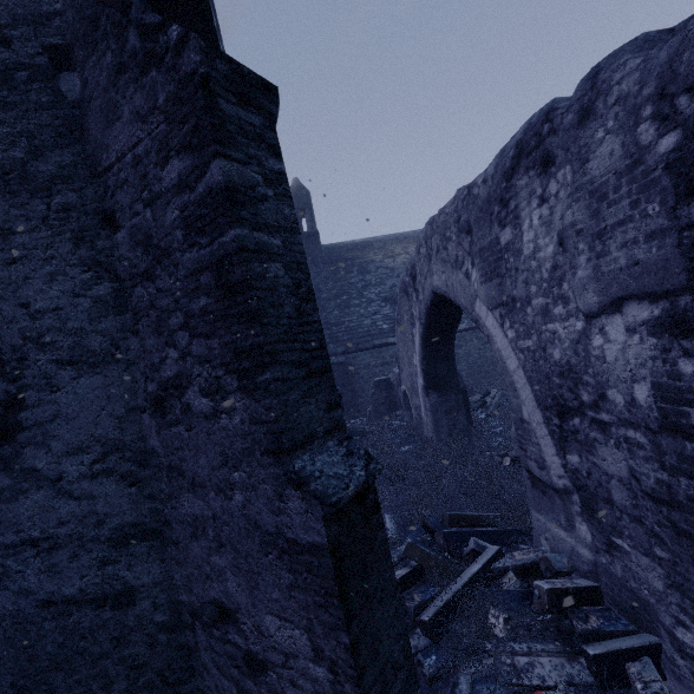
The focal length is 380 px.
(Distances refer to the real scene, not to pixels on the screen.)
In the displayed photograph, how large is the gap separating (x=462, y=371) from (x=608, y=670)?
1400 cm

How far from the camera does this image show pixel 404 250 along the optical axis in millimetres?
21308

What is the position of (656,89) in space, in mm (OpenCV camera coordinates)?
(1682, -1402, 2122)

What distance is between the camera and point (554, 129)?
302cm

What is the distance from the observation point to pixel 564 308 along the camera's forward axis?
321 centimetres

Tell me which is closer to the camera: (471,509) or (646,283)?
(646,283)

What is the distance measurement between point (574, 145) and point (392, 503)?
226 inches

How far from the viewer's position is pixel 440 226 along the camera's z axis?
579 centimetres

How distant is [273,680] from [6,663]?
2266mm

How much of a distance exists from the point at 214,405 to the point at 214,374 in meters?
0.22

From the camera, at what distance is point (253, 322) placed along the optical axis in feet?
7.52

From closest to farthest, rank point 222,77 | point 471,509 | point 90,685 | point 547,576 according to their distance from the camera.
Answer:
point 222,77 < point 90,685 < point 547,576 < point 471,509

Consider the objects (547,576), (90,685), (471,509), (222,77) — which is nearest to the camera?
(222,77)

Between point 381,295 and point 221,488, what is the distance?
16296mm

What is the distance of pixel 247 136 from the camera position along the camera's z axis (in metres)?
2.53

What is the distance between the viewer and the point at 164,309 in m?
2.77

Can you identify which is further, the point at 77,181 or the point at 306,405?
the point at 77,181

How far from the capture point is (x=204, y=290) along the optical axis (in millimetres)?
2502

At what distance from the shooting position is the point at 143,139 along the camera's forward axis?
8.69 feet

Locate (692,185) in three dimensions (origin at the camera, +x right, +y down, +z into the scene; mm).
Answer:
(1771, -826, 2002)

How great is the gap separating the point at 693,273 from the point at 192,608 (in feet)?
13.3

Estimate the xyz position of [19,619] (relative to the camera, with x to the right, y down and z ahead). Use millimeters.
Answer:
(-2623, 2177, 2921)

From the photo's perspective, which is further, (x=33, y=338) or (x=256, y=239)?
(x=33, y=338)
